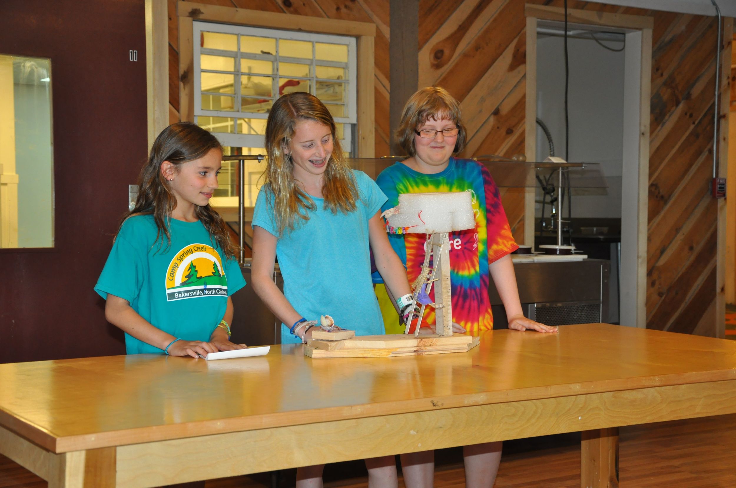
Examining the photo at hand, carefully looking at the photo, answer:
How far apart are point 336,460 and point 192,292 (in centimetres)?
81

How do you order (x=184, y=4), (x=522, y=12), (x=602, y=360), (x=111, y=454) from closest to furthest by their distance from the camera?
(x=111, y=454), (x=602, y=360), (x=184, y=4), (x=522, y=12)

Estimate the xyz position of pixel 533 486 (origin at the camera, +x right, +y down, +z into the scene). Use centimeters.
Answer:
(58, 85, 263)

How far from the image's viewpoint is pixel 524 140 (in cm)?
454

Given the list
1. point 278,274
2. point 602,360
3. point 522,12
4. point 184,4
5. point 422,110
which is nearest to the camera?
point 602,360

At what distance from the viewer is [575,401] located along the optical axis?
1.33 m

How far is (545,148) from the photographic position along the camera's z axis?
6680mm

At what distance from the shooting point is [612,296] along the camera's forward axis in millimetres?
5129

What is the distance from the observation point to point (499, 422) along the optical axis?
127 cm

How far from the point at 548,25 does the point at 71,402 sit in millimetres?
4206

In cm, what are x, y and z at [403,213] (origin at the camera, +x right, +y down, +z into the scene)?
(8, -7, 160)

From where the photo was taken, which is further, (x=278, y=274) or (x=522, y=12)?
(x=522, y=12)

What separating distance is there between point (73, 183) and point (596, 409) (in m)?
2.81

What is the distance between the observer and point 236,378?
1332 mm

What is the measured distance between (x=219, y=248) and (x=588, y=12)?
3.58 metres

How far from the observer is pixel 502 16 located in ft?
14.6

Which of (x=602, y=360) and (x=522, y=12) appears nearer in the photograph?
(x=602, y=360)

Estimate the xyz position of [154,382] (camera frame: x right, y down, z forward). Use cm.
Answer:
(-37, 24, 130)

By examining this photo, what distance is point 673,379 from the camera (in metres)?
1.41

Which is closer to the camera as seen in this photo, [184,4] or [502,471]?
[502,471]

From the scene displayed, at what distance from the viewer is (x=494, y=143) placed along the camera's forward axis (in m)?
4.45

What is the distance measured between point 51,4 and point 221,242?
2.06m

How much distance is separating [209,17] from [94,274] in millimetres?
1349
